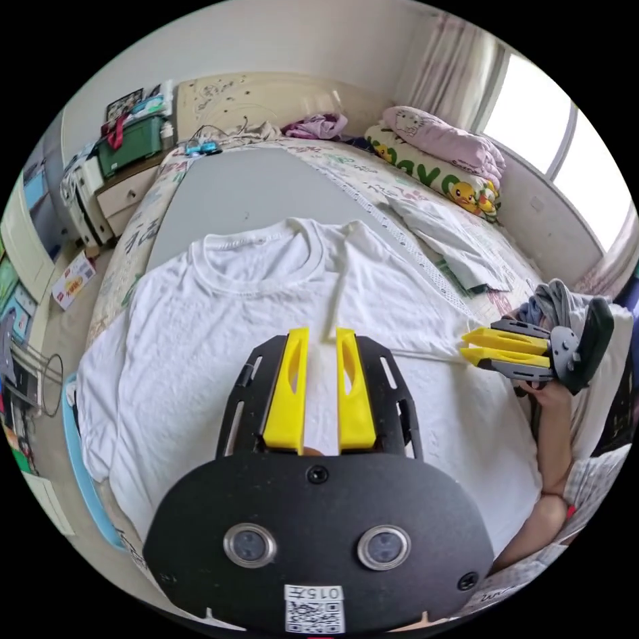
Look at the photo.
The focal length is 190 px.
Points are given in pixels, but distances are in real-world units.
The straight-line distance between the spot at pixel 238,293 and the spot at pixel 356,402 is 21.5cm.
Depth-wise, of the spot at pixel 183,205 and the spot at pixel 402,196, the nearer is the spot at pixel 183,205.
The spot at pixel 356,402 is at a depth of 7.2cm.
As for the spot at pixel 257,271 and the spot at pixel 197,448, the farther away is the spot at pixel 257,271.
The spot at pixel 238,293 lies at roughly 23.6cm from the camera.
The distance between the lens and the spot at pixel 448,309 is 28.1cm.
